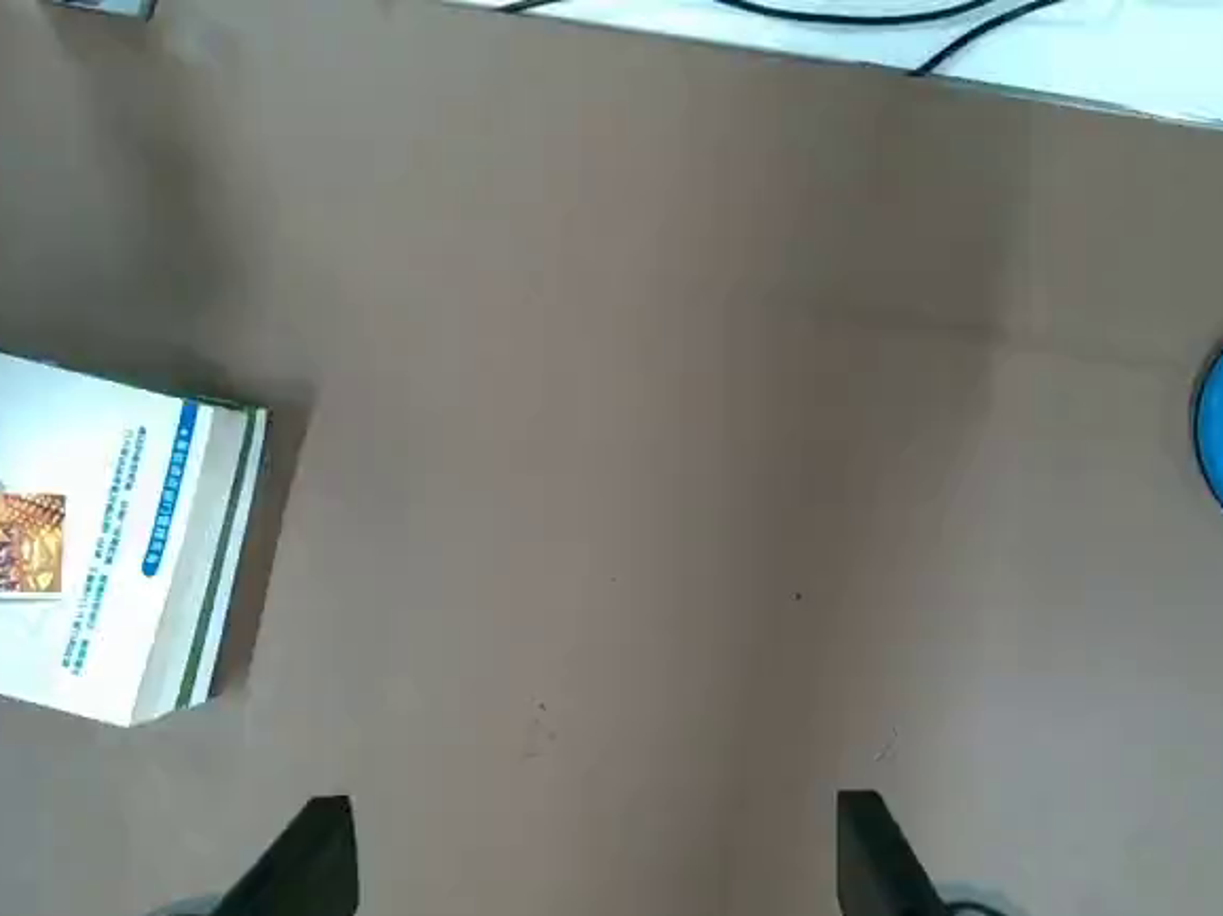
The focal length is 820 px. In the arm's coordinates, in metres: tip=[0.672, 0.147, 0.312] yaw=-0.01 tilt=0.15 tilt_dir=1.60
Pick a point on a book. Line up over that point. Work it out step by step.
Book: pixel (111, 491)
Where the gripper would land: (639, 629)
Gap right in the picture ≈ -0.267 m
Gap up in the picture ≈ 0.077 m
Picture right, in the arm's axes = (cos(yaw), sin(yaw)) = (cos(-0.01), sin(-0.01)) = (1.000, -0.010)
Picture up, in the arm's axes = (-sin(yaw), cos(yaw)) = (0.010, 1.000)
Move = gap right × picture right + gap up × picture up = -0.267 × (1.000, -0.010) + 0.077 × (0.010, 1.000) = (-0.266, 0.080) m
Target = tip + move = (0.672, 0.147) + (-0.266, 0.080) = (0.406, 0.227) m
Distance to move = √((-0.266)² + 0.080²) = 0.278 m
Lined up before moving (within 0.02 m)? 0.278 ≥ 0.02, so no
